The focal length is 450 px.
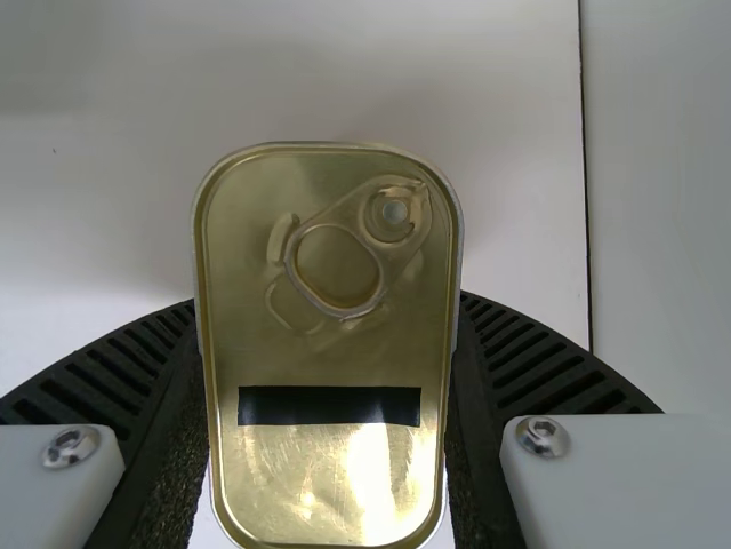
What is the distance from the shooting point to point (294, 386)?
89 mm

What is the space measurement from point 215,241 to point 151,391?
29 mm

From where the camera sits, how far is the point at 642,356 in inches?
6.33

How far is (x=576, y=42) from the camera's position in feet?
0.51

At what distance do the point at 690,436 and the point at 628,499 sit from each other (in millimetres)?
16

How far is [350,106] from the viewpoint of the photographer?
0.479 ft

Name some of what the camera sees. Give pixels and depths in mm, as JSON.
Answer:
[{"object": "tin", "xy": [330, 343], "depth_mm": 88}]

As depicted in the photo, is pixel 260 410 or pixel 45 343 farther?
pixel 45 343

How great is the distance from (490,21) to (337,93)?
5.8 centimetres

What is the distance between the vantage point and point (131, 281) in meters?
0.14

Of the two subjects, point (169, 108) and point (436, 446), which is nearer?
point (436, 446)

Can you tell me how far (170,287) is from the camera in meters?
0.14

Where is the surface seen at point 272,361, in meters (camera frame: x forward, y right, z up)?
(0.089, -0.019, -0.017)

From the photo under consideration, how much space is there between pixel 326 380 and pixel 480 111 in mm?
111

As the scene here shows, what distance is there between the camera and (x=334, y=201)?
0.272ft

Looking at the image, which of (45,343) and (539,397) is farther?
(45,343)

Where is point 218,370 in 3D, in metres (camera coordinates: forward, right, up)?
(0.089, -0.029, -0.019)

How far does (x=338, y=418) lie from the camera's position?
0.09 meters
